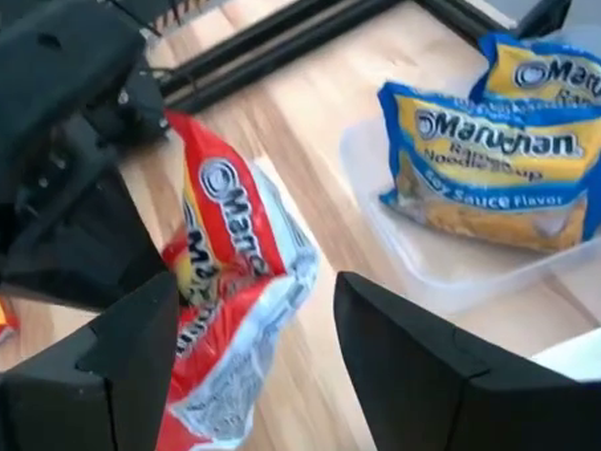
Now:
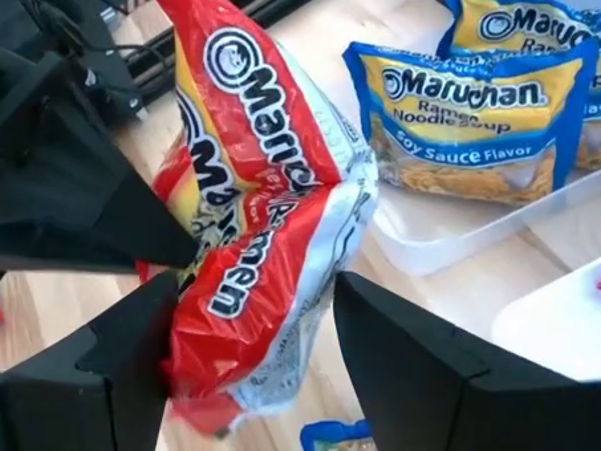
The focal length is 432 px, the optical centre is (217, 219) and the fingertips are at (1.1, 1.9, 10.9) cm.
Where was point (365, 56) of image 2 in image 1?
[400, 96]
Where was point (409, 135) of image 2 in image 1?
[438, 176]
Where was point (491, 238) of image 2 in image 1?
[517, 284]
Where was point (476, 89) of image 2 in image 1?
[510, 136]
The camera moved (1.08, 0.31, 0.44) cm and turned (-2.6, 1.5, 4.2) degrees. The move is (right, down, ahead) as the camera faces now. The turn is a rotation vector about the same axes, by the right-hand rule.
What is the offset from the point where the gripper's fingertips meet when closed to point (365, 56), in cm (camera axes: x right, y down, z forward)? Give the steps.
Same point in image 1: (400, 96)
Lens distortion: small, but the parallax is too slight for a reliable depth
Depth by eye ~ 28.2 cm
Right of the camera ~ 9.8 cm
Down from the camera ~ -10.7 cm
Offset = (right, down, depth) - fingertips = (9.8, -10.7, 28.2) - (1.1, 1.9, 10.9) = (8.7, -12.6, 17.3) cm
Would closing now pinch that exact spot? no
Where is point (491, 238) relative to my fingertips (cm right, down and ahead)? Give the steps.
Same point in image 1: (517, 284)
Lens distortion: small, but the parallax is too slight for a reliable depth
Depth by eye ~ 30.2 cm
Right of the camera ~ 19.4 cm
Down from the camera ~ 1.3 cm
Offset = (right, down, depth) - fingertips = (19.4, 1.3, 30.2) - (1.1, 1.9, 10.9) = (18.3, -0.6, 19.3) cm
Would closing now pinch that exact spot? no
